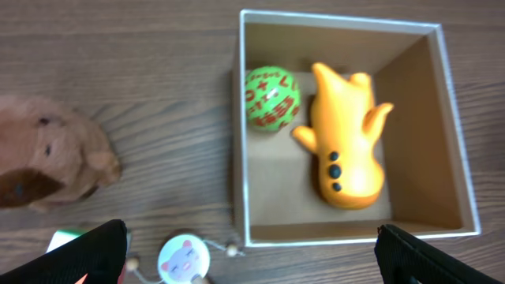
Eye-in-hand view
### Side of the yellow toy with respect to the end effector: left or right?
right

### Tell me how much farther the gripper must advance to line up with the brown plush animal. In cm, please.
8.4 cm

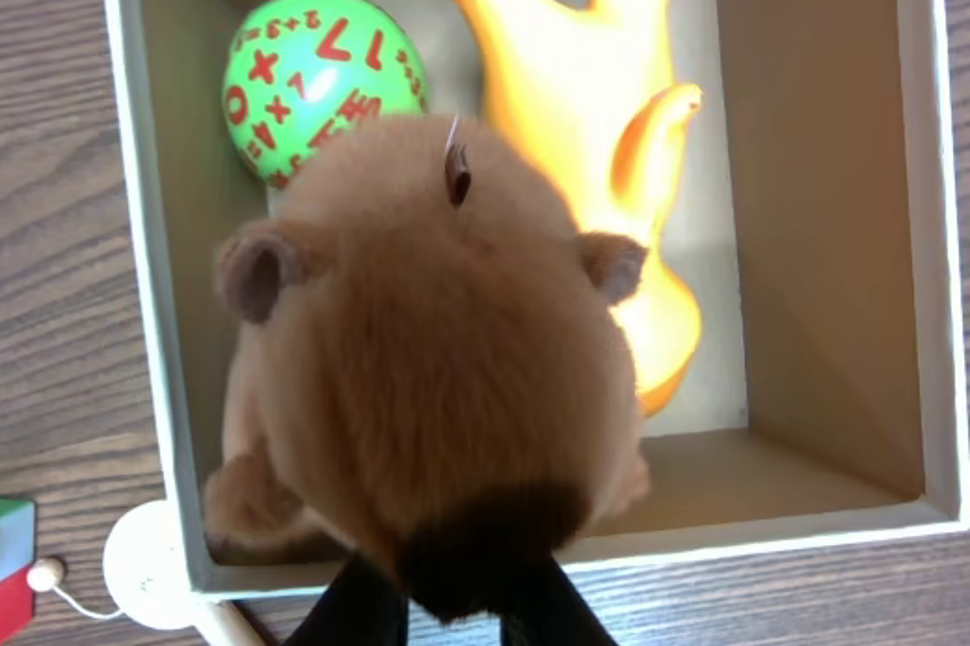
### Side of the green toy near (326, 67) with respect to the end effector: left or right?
left

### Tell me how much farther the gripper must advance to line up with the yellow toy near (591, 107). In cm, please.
11.3 cm

